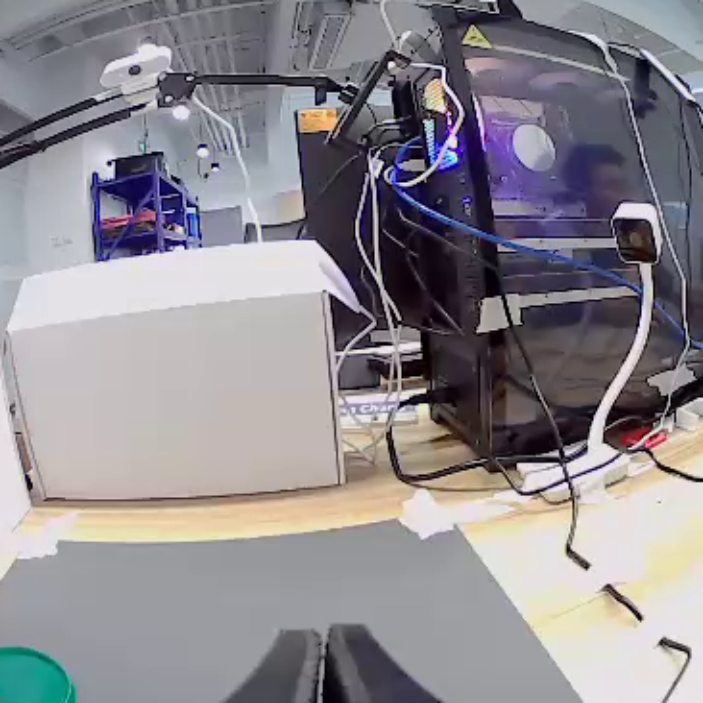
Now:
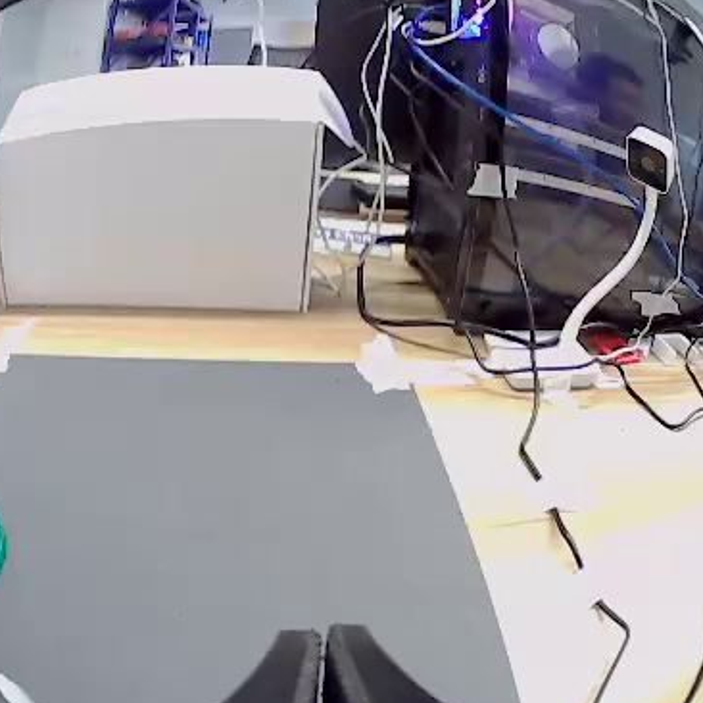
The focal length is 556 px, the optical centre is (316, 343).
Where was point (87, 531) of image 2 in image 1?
[157, 682]
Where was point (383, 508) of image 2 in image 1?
[444, 629]
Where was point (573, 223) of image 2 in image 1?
[581, 335]
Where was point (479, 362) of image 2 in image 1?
[515, 489]
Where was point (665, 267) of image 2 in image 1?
[675, 343]
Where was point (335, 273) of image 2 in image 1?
[366, 444]
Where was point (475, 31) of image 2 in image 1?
[452, 158]
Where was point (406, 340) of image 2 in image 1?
[444, 489]
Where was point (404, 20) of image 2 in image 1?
[384, 164]
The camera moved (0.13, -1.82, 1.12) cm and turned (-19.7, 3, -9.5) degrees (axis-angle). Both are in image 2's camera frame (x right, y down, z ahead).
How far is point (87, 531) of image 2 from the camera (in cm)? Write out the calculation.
Match in image 1: (157, 682)
Lens distortion: too large to triangulate
Depth: about 26.8 cm
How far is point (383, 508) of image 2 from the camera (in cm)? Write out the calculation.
Match in image 1: (444, 629)
Lens distortion: too large to triangulate
Depth: about 31.0 cm
